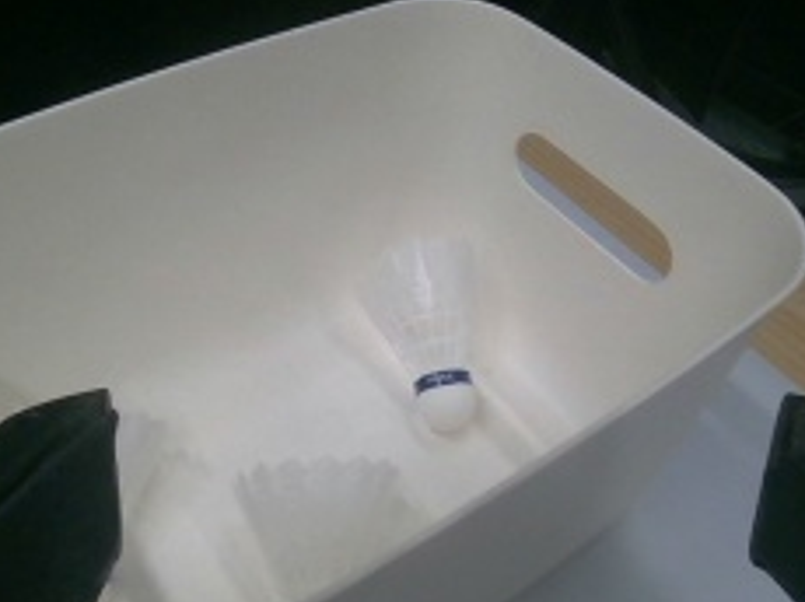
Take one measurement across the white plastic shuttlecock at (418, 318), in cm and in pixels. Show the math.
Physical size ≈ 7.7 cm
Endpoints: (414, 239), (423, 414)
Size in the image = √((423 − 414)² + (414 − 239)²) = 175 px
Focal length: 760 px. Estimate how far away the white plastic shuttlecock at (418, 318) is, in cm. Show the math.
Depth = focal length × physical size ÷ size in the image = 760 × 7.7 ÷ 175 = 33.4 cm
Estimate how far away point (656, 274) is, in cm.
41.4
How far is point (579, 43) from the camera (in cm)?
142.1
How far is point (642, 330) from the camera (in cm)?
29.3
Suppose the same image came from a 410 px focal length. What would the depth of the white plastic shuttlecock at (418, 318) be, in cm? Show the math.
Depth = focal length × physical size ÷ size in the image = 410 × 7.7 ÷ 175 = 18.0 cm
